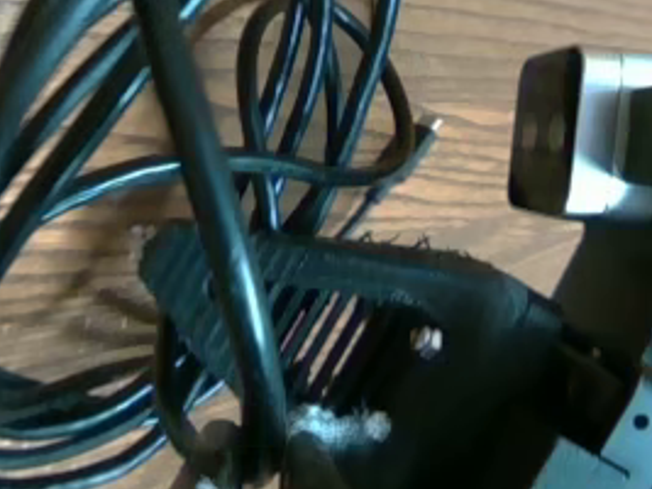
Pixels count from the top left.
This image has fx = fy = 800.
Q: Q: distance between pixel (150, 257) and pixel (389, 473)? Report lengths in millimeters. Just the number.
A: 68
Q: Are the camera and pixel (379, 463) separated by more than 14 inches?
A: no
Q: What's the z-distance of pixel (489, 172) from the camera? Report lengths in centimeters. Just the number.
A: 37
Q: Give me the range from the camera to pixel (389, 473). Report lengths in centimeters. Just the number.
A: 17
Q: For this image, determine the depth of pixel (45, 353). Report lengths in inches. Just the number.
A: 8
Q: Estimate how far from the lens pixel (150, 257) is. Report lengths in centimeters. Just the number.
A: 17
